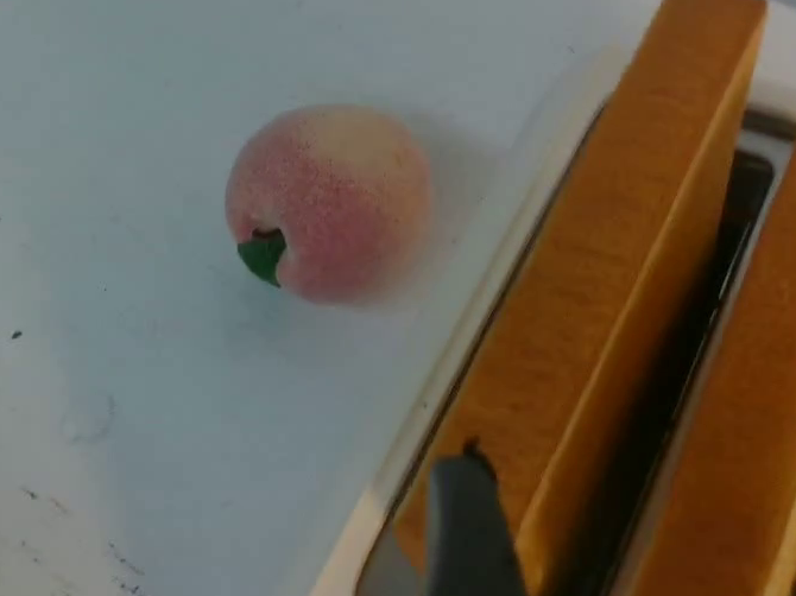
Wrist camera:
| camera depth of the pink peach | 39.3 cm |
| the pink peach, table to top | 7.4 cm |
